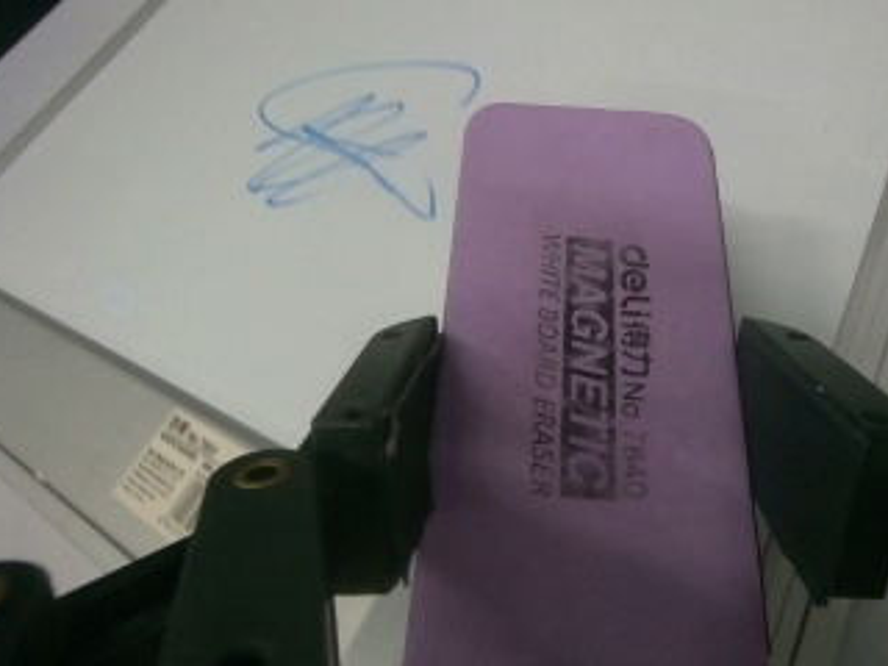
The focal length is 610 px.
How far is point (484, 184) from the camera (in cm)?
10.0
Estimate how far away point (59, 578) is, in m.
0.188
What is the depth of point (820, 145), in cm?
17.3
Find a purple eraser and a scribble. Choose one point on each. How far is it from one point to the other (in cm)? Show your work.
Purple eraser: at (589, 567), depth ≈ 7.7 cm
Scribble: at (362, 131), depth ≈ 24.6 cm
Offset across the image ≈ 13.5 cm
Depth offset = 24.6 − 7.7 = 16.9 cm
Distance = √(offset across the image² + depth offset²) = √(13.5² + 16.9²) = 21.6 cm
